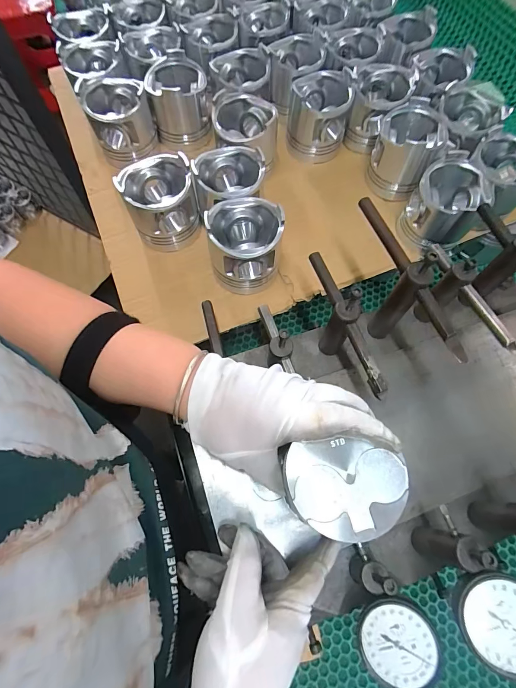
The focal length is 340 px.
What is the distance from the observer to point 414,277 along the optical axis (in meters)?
0.29

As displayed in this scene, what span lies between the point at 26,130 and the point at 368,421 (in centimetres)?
126.9

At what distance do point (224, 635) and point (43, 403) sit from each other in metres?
0.17

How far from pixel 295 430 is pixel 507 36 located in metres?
1.05

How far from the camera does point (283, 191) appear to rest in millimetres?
504

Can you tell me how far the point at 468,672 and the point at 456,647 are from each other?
0.080ft

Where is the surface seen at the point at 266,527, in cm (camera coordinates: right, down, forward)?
(0.8, 16.1, 29.7)

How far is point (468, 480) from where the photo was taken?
31.9 cm

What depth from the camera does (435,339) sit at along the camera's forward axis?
376mm

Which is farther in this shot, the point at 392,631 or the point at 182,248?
the point at 182,248

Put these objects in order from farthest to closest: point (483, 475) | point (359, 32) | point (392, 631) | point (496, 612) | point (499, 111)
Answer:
1. point (359, 32)
2. point (499, 111)
3. point (483, 475)
4. point (392, 631)
5. point (496, 612)

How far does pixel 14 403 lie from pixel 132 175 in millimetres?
355

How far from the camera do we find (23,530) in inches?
4.77

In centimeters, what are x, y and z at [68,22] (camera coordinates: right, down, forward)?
(-29.4, -49.9, 52.5)

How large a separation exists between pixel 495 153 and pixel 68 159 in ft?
3.68

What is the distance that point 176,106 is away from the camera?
460mm

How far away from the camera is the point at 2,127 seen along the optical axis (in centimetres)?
105.2

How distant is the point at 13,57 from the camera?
801 mm

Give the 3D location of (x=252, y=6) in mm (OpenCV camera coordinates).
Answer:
(-10, -556, 557)

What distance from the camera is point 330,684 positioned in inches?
14.36

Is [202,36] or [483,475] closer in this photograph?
[483,475]

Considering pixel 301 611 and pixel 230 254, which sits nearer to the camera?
pixel 301 611

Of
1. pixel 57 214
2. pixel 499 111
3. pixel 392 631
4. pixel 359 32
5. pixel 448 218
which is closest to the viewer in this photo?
pixel 392 631
